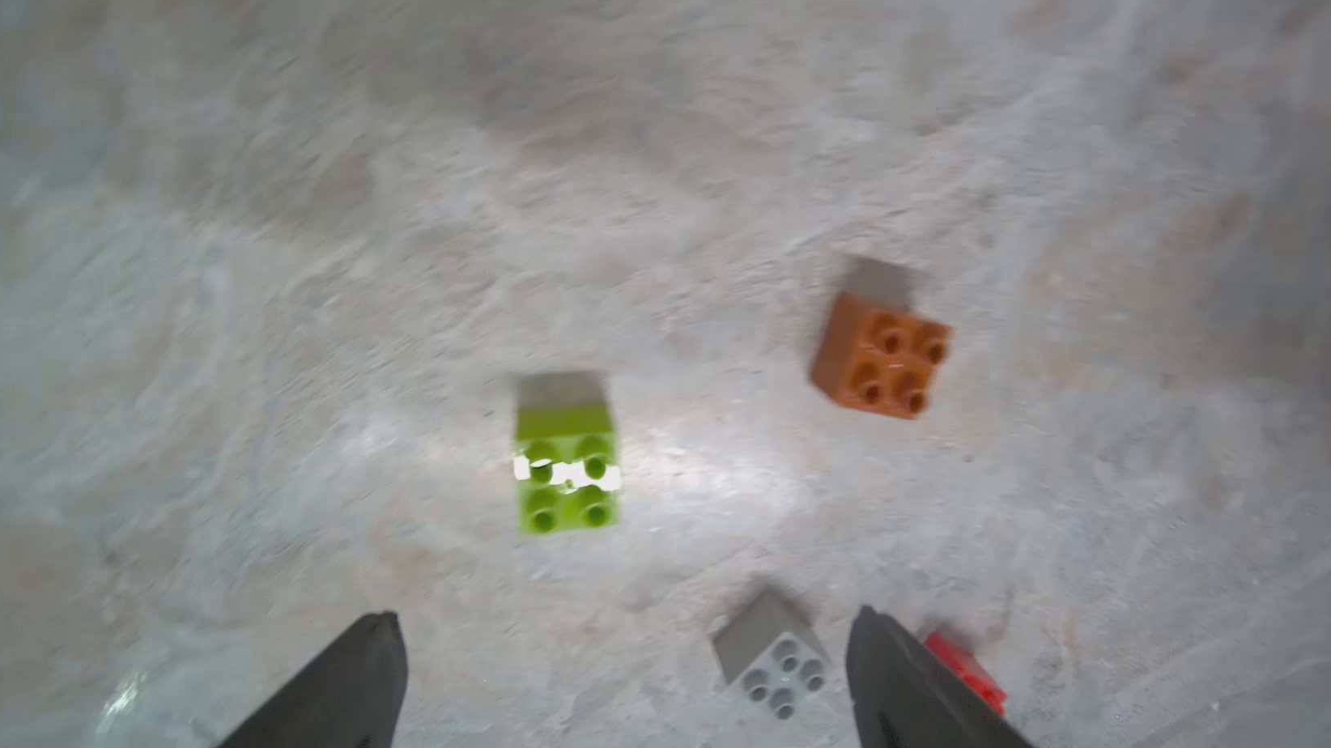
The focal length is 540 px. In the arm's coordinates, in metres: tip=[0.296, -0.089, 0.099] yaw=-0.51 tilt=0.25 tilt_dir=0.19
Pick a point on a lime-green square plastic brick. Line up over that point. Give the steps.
Lime-green square plastic brick: pixel (567, 444)
Spot straight below the gripper: (582, 431)
Error right in the image: about -0.004 m
Error up in the image: about -0.003 m
Image right, in the arm's axes = (cos(yaw), sin(yaw)) = (cos(-0.51), sin(-0.51)) = (0.873, -0.488)
Image up, in the arm's axes = (-sin(yaw), cos(yaw)) = (0.488, 0.873)
Move = error right * image right + error up * image up = -0.004 * (0.873, -0.488) + (-0.003) * (0.488, 0.873) = (-0.005, -0.001) m
Goal = tip + move = (0.296, -0.089) + (-0.005, -0.001) = (0.291, -0.090) m
Length of the move = sqrt((-0.005)^2 + (-0.001)^2) = 0.005 m
Lined up already (within 0.02 m)? 0.005 < 0.02, so yes
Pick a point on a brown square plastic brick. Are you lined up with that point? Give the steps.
Brown square plastic brick: pixel (886, 350)
Spot straight below the gripper: (582, 431)
Error right in the image: about 0.094 m
Error up in the image: about 0.020 m
Image right, in the arm's axes = (cos(yaw), sin(yaw)) = (cos(-0.51), sin(-0.51)) = (0.873, -0.488)
Image up, in the arm's axes = (-sin(yaw), cos(yaw)) = (0.488, 0.873)
Move = error right * image right + error up * image up = 0.094 * (0.873, -0.488) + 0.020 * (0.488, 0.873) = (0.092, -0.028) m
Goal = tip + move = (0.296, -0.089) + (0.092, -0.028) = (0.388, -0.117) m
Length of the move = sqrt(0.092^2 + (-0.028)^2) = 0.096 m
Lined up (within 0.02 m)? 0.096 >= 0.02, so no
